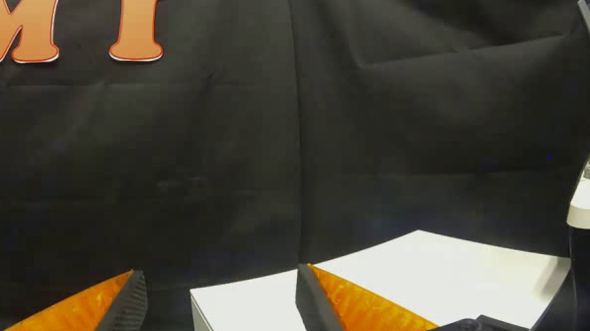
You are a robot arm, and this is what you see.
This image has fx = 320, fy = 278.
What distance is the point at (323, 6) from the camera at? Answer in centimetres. That's 112 centimetres.
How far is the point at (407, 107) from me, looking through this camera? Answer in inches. 35 inches or so.
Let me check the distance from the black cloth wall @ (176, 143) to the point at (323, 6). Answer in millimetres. ~824 millimetres
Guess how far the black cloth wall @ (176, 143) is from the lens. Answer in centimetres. The black cloth wall @ (176, 143) sits about 94 centimetres away.
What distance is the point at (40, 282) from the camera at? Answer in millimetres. Around 745 millimetres.
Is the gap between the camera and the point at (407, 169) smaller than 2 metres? yes
